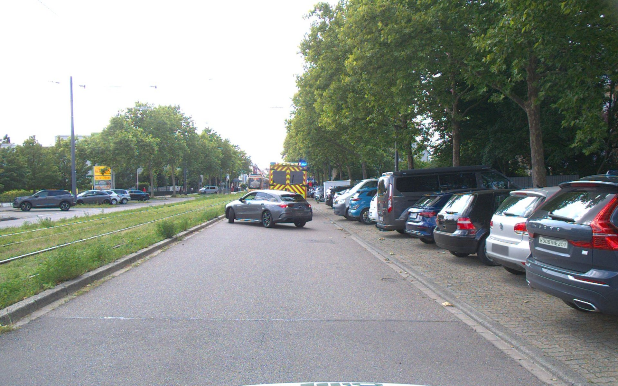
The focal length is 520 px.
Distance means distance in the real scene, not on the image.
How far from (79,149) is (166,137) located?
1976cm

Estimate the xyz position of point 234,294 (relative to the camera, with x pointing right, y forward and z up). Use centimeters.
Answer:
(-116, 751, -145)

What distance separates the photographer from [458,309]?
269 inches

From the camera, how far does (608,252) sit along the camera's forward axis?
16.2ft

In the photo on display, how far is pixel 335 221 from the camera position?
24.8 m

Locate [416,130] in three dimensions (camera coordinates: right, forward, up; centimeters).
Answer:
(681, 3438, 377)

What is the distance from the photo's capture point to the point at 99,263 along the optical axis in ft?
30.3

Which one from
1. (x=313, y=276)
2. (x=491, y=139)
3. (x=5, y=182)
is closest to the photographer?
(x=313, y=276)

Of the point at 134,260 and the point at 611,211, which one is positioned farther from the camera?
the point at 134,260

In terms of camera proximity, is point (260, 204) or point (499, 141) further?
point (499, 141)

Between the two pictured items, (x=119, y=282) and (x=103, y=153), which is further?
(x=103, y=153)

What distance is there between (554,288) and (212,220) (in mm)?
18016

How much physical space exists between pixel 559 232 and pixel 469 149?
3314 centimetres

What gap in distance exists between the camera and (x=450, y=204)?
11430 millimetres

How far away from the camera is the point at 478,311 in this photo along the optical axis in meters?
6.65

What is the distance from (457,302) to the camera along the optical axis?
7.28 meters

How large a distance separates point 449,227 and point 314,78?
12658 mm

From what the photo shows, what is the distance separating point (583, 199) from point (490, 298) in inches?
81.8

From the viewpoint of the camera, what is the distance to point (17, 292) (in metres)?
6.81

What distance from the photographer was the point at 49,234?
16.5 m

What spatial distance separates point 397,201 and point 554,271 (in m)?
10.7

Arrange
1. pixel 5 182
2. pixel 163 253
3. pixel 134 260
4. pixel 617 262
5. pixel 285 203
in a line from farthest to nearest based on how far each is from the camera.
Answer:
1. pixel 5 182
2. pixel 285 203
3. pixel 163 253
4. pixel 134 260
5. pixel 617 262

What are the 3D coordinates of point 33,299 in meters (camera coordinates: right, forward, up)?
(-3.55, 6.57, -1.32)
